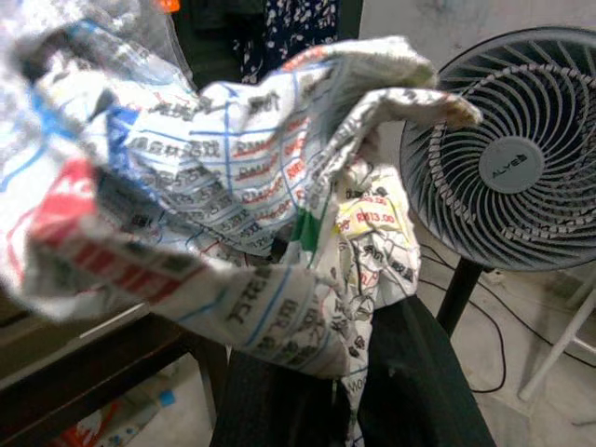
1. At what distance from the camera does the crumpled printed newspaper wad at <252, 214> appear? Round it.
0.06 meters, roughly.
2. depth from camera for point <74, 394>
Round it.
Roughly 0.41 meters.
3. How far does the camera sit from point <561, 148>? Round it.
Somewhere near 0.37 meters.
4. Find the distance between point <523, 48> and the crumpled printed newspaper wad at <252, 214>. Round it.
That's roughly 0.41 meters.
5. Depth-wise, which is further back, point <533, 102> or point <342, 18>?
It would be point <342, 18>.
